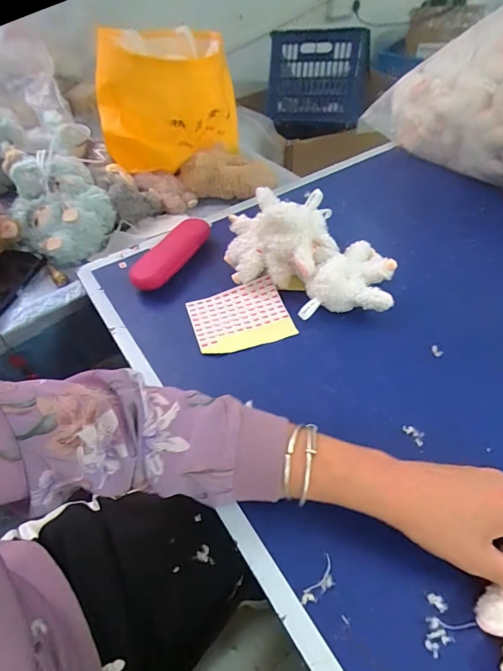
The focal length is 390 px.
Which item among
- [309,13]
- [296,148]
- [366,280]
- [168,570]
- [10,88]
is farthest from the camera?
[309,13]

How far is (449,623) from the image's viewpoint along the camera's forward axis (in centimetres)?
29.3

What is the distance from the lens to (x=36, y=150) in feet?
2.170

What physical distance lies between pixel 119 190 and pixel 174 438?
18.28 inches

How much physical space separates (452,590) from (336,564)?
9.0 cm

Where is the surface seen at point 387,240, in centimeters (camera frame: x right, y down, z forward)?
(20.5, -14.4, 58.8)

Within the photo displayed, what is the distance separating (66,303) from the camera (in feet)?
1.848

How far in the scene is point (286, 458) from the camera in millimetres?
319

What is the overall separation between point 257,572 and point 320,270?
324 millimetres

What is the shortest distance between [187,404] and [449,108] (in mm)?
668

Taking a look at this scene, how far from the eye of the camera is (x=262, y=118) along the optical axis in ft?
4.125

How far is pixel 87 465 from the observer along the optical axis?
278 millimetres

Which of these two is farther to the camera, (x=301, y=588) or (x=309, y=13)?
(x=309, y=13)

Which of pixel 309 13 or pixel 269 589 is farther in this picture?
pixel 309 13

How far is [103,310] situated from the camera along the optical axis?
1.657ft

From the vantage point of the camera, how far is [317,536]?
0.330 meters

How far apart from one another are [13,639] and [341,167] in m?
0.767

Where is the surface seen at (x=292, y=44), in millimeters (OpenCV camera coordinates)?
(131, -922, 1230)

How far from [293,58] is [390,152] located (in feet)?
2.537

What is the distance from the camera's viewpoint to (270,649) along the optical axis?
27.47 inches

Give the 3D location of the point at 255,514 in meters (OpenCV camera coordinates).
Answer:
(0.003, 0.156, 0.340)

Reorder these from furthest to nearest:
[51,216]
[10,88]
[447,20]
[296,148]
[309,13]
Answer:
1. [447,20]
2. [309,13]
3. [296,148]
4. [10,88]
5. [51,216]

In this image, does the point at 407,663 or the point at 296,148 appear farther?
the point at 296,148
